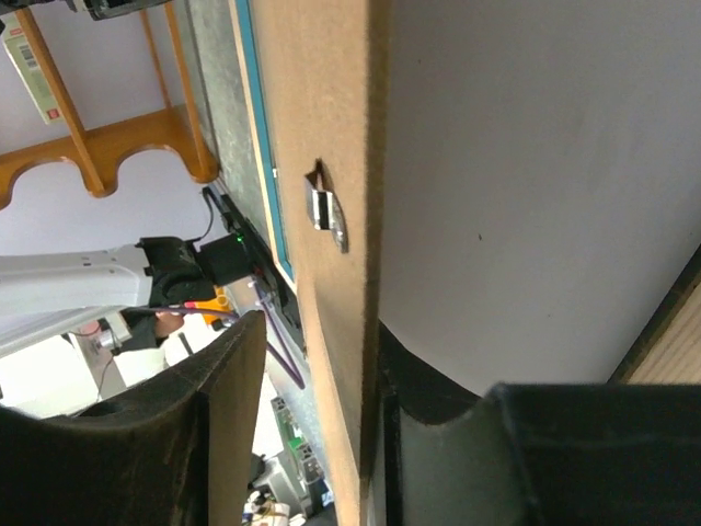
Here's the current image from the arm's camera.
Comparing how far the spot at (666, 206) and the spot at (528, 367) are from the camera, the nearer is the spot at (666, 206).
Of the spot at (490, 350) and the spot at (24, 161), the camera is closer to the spot at (490, 350).
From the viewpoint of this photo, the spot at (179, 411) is 7 centimetres away.
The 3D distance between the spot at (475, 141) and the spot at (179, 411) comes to 15 centimetres.
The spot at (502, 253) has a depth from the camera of 20 centimetres.
